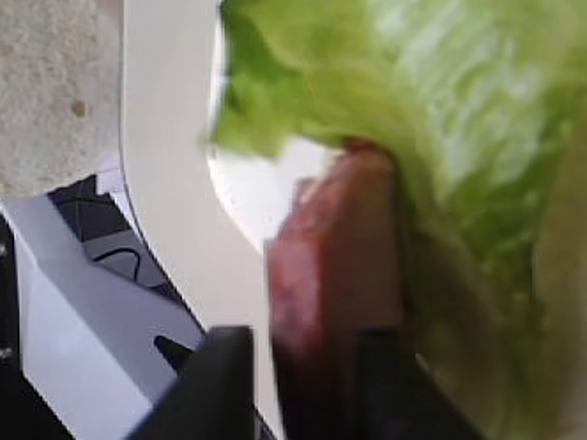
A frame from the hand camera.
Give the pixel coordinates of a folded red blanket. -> The camera can't see the folded red blanket from here.
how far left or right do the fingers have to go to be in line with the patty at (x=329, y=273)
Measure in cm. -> right by 0.3 cm
